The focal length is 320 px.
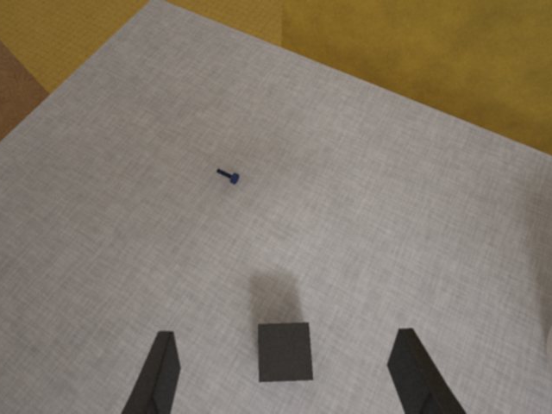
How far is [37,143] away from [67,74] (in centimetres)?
152.7

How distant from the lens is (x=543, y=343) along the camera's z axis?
22.4cm

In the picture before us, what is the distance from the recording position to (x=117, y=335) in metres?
0.225

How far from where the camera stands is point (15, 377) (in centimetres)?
21.4

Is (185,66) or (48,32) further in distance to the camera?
(48,32)

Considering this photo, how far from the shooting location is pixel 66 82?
317 mm

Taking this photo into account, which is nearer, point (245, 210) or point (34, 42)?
point (245, 210)

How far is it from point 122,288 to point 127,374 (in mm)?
60

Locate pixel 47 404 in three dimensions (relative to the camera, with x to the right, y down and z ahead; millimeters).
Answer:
(-153, 132, 208)

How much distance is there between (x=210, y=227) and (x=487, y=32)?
0.582 metres

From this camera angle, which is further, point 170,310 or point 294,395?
point 170,310

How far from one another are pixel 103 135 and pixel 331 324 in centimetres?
26.0

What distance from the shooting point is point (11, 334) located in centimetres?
22.5

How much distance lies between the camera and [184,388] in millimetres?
212

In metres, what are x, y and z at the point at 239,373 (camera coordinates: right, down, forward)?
(-0.026, 0.114, 0.216)

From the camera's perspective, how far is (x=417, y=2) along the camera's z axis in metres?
0.551

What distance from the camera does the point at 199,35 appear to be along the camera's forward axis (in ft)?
1.124

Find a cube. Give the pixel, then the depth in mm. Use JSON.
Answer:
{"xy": [285, 352], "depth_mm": 192}

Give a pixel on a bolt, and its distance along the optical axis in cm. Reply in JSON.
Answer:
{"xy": [232, 177], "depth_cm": 26.5}
